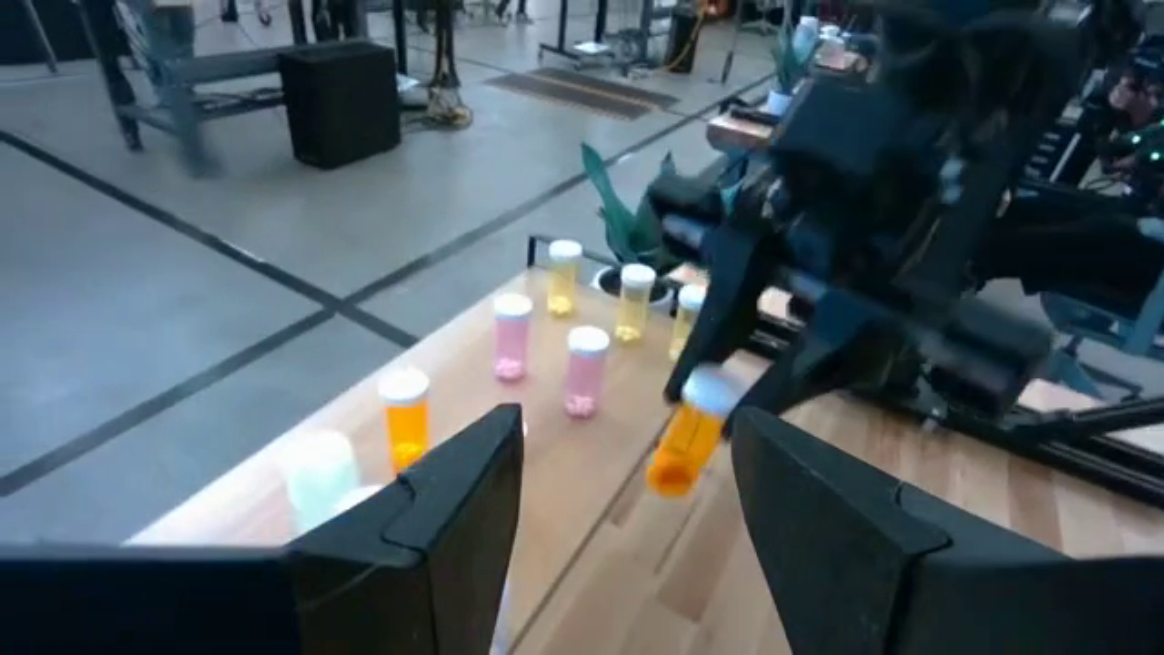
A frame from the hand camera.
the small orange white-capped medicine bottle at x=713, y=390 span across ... 2.1cm
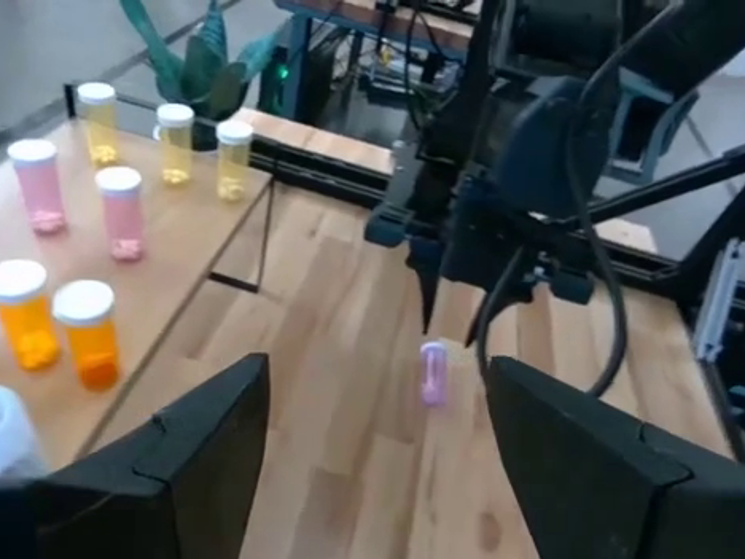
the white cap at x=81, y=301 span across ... 2.8cm
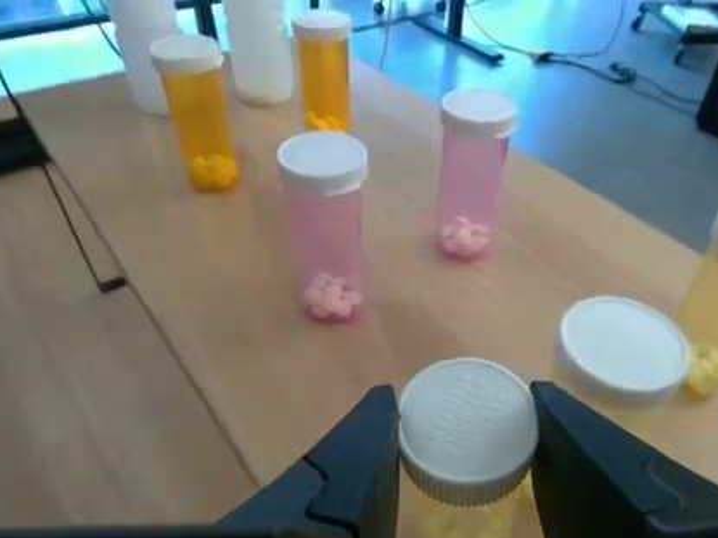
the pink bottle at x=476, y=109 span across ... 2.2cm
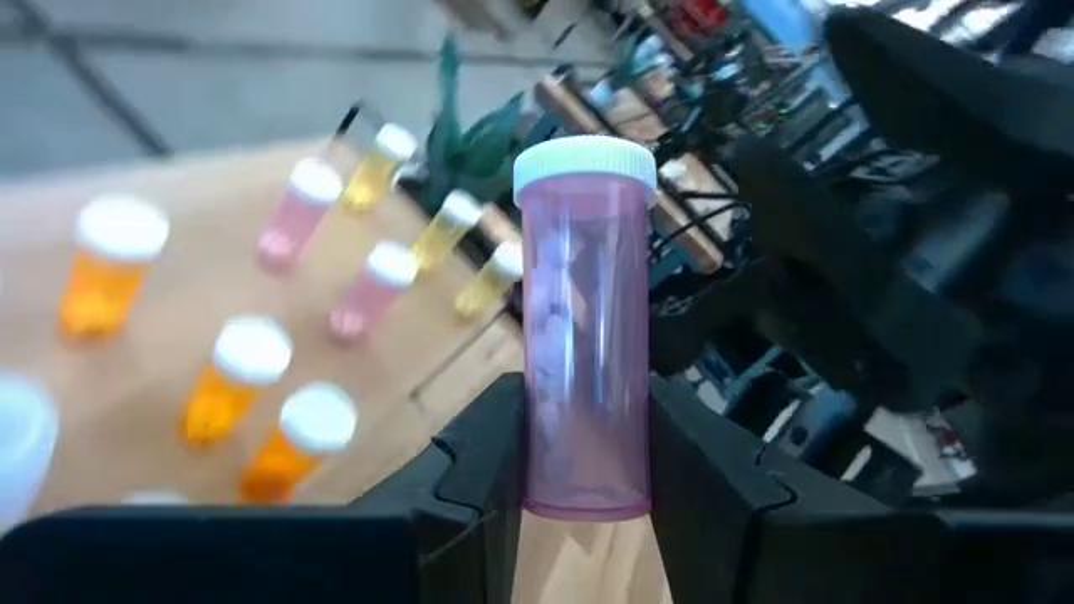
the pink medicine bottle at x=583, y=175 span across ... 2.3cm
